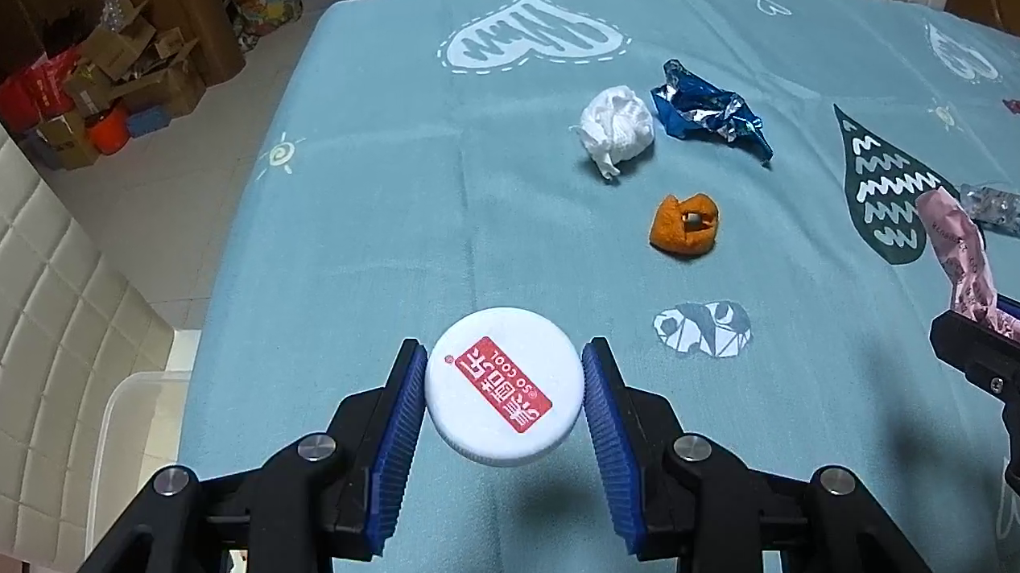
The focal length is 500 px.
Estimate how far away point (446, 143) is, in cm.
32.5
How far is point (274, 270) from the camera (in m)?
0.267
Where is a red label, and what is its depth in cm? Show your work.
Position in the image: (502, 396)
Edge pixels: (467, 348), (538, 420)
Size in the image = √((538 - 467)² + (420 - 348)²) = 101 px
True size ≈ 2.4 cm
Distance from the camera = focal length × true size / size in the image = 500 × 2.4 / 101 = 11.9 cm
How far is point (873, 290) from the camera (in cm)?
23.0
